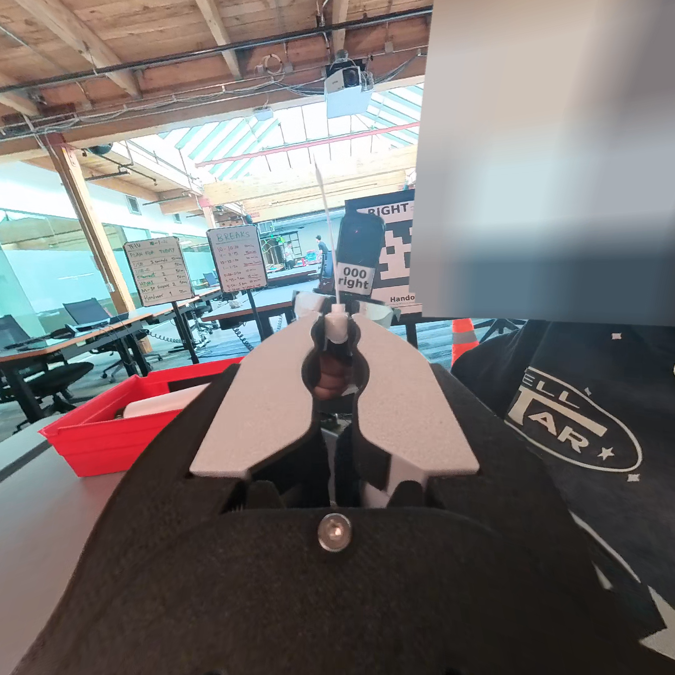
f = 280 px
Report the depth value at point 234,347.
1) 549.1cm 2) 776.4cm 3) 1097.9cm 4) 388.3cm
4) 388.3cm

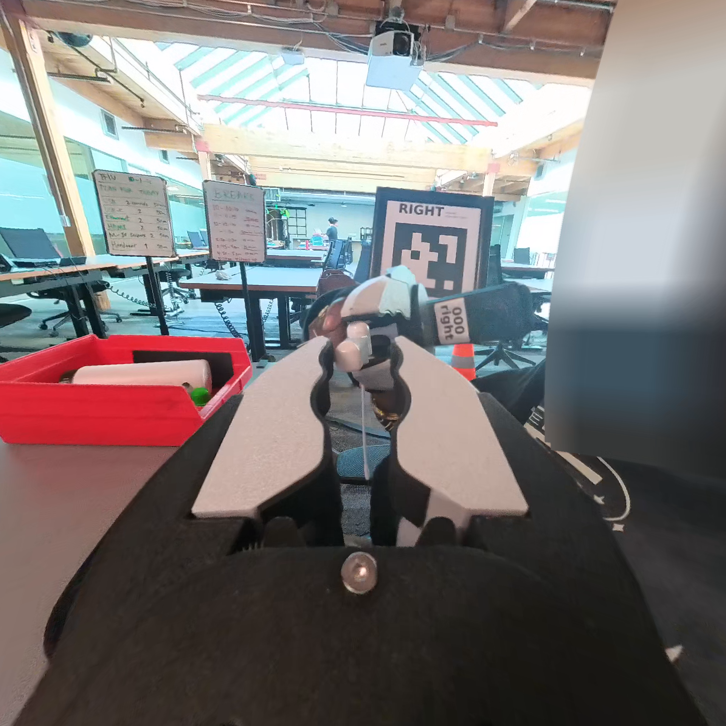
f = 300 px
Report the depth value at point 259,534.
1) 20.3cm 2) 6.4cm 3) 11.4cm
2) 6.4cm

